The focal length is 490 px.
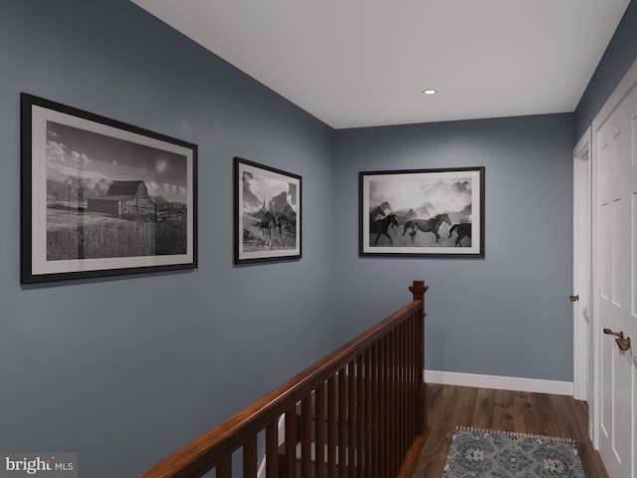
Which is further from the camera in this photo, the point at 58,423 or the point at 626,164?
the point at 626,164

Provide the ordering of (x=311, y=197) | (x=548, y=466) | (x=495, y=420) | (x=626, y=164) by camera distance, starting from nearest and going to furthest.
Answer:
1. (x=626, y=164)
2. (x=548, y=466)
3. (x=495, y=420)
4. (x=311, y=197)

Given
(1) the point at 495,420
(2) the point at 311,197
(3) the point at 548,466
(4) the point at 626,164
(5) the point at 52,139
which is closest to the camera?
(5) the point at 52,139

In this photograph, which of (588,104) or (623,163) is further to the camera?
(588,104)

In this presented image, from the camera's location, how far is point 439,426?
3.52 meters

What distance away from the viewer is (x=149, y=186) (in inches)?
92.7

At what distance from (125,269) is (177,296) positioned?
1.32 ft

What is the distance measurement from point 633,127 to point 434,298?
2.61 meters

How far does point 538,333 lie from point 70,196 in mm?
3830

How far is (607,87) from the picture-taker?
2.69 meters

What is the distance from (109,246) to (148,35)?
104 centimetres

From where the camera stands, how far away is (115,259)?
2158 mm

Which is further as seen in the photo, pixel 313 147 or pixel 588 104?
pixel 313 147

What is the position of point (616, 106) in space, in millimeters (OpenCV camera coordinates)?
(1475, -657, 2439)

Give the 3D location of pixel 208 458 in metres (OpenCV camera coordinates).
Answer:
(-0.22, 0.45, 1.01)

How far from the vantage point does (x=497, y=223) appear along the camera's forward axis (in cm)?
437

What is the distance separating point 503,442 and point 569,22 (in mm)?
2516

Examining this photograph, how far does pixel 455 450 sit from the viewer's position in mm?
3117

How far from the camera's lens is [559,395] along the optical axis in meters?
4.15

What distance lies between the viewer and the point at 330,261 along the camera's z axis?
4.84m

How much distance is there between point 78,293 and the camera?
6.48 ft

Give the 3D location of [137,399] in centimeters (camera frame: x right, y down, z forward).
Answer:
(-84, 74, 228)

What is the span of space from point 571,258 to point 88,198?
376 cm
